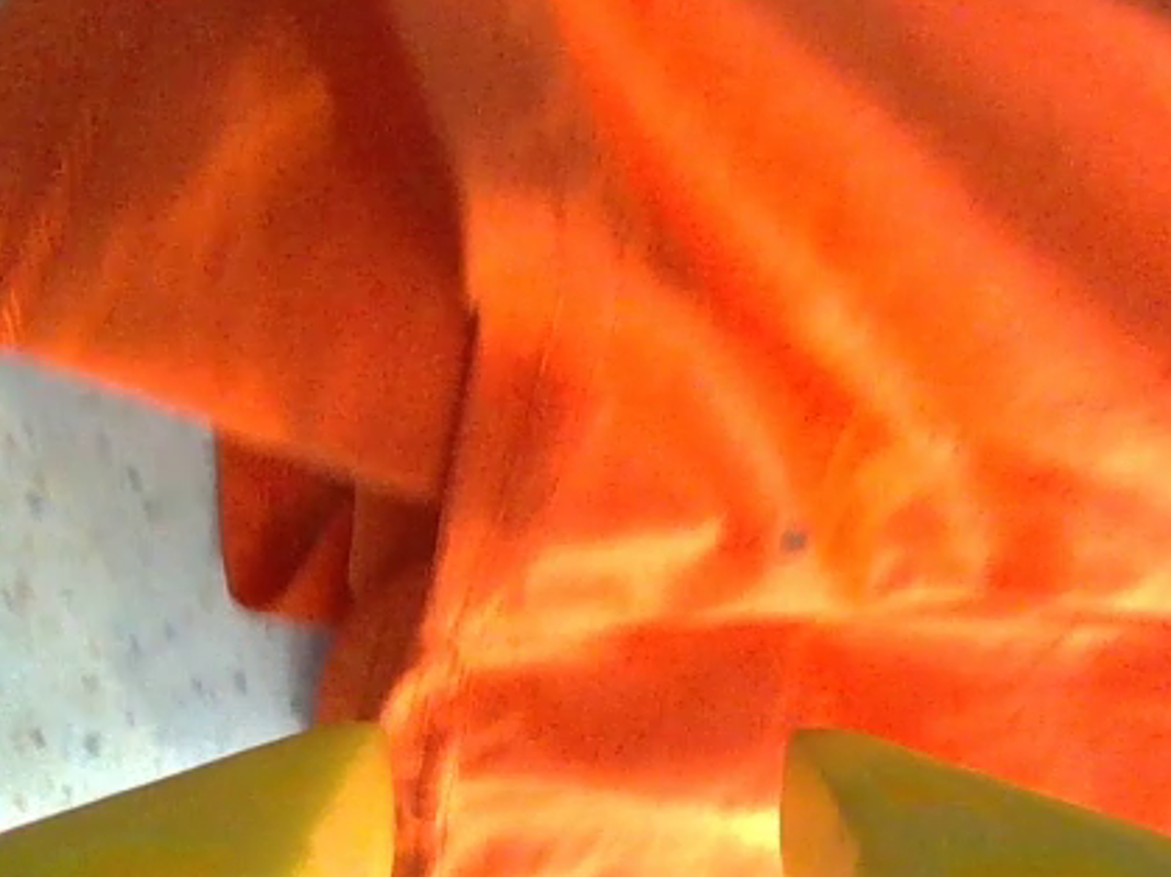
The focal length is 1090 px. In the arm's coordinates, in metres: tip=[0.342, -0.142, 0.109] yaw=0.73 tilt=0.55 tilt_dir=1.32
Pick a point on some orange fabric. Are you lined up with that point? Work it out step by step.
Orange fabric: at (753, 275)
Where the gripper would land: (338, 518)
Gap right in the image ≈ 0.047 m
Gap up in the image ≈ 0.039 m
Image right, in the arm's axes = (cos(yaw), sin(yaw)) = (cos(0.73), sin(0.73)) = (0.745, 0.667)
Image up, in the arm's axes = (-sin(yaw), cos(yaw)) = (-0.667, 0.745)
Move = gap right * image right + gap up * image up = 0.047 * (0.745, 0.667) + 0.039 * (-0.667, 0.745) = (0.009, 0.060) m
New position = tip + move = (0.342, -0.142) + (0.009, 0.060) = (0.351, -0.082) m
Distance to move = sqrt(0.009^2 + 0.060^2) = 0.061 m
Lined up (within 0.02 m)? 0.061 >= 0.02, so no
